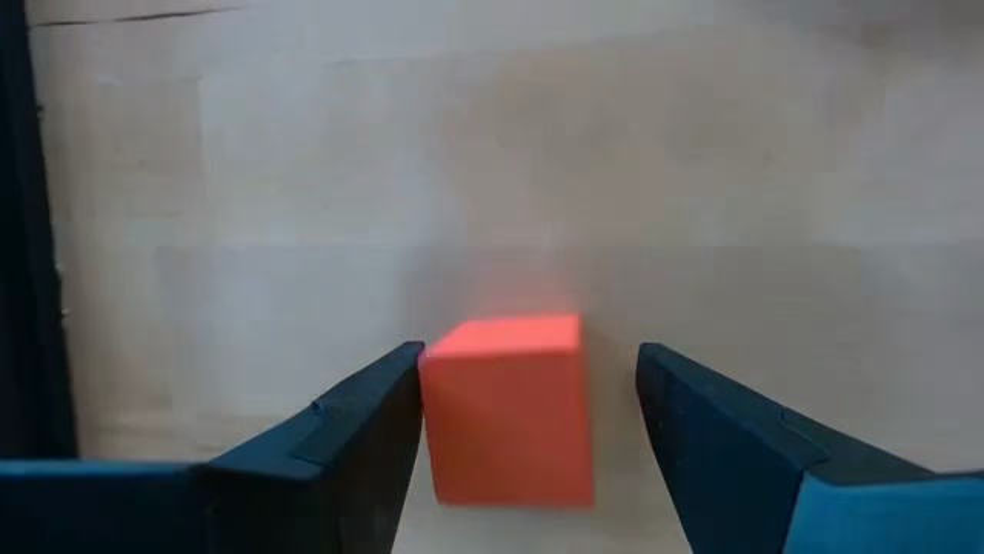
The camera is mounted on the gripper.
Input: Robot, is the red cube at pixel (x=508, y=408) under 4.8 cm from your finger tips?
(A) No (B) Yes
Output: B
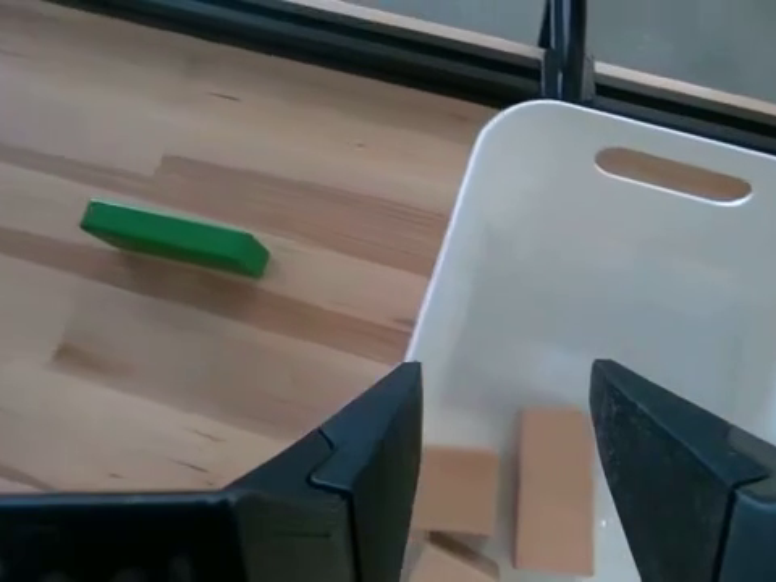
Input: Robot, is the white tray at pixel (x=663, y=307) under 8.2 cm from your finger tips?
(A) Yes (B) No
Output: B
